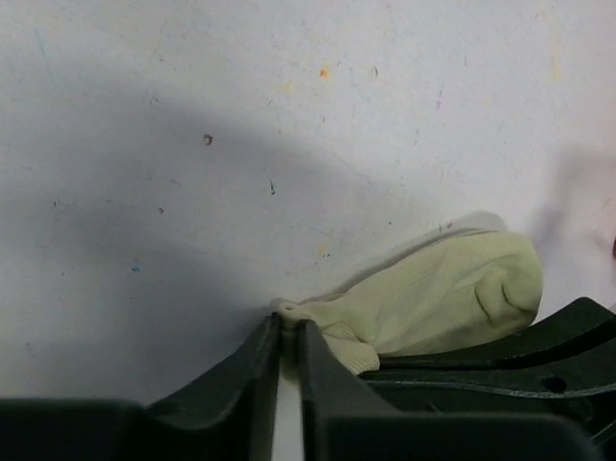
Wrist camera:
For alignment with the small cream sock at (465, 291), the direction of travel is right.
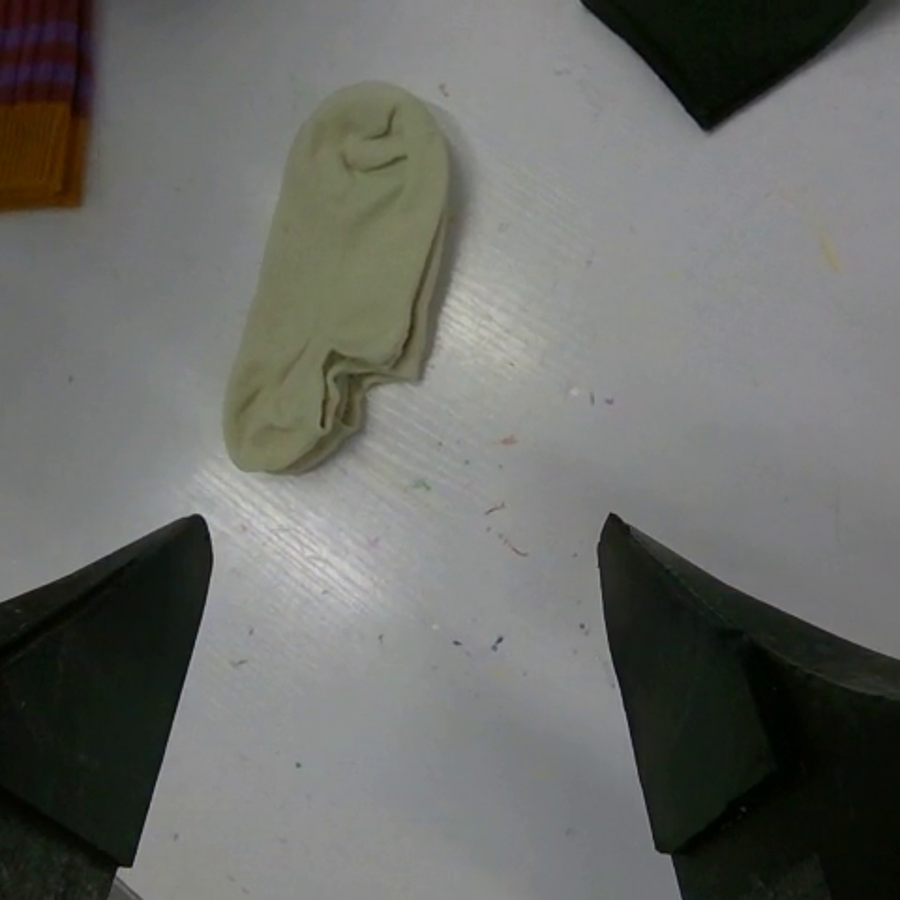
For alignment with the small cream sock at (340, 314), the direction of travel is left.
